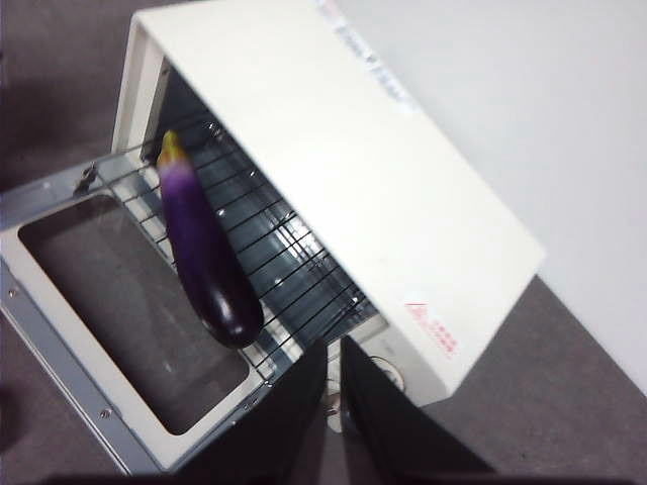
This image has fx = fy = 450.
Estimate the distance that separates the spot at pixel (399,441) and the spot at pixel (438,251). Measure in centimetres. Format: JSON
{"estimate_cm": 30.7}
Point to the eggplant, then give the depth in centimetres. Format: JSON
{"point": [205, 253], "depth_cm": 35.7}
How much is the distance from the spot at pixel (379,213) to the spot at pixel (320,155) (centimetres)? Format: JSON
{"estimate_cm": 6.5}
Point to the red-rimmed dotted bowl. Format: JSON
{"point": null}
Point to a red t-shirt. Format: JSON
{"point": null}
